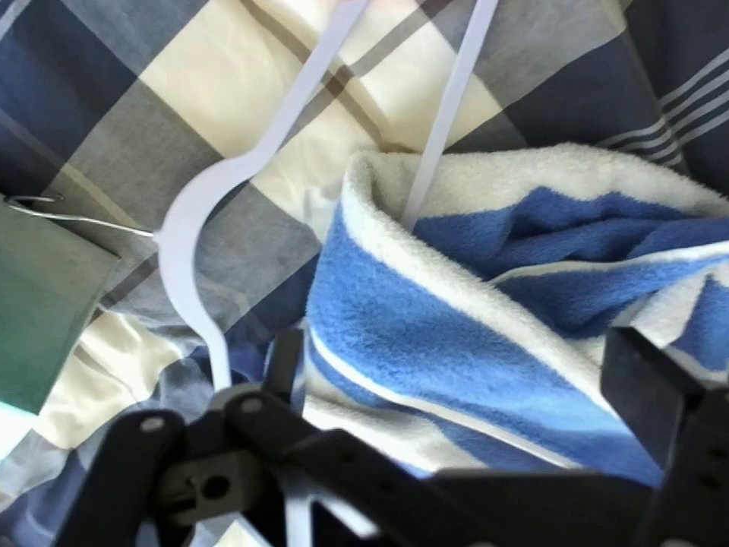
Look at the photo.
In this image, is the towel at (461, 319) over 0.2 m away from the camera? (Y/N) Y.
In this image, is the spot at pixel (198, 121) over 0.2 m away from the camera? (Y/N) Y.
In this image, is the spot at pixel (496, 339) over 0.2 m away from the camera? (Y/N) Y.
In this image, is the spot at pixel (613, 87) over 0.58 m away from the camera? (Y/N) N.
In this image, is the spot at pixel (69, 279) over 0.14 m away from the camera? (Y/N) Y.
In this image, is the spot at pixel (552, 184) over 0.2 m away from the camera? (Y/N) Y.
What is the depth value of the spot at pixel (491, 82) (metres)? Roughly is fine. 0.33 m from the camera.
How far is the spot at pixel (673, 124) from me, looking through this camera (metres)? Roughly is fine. Its depth is about 0.36 m.
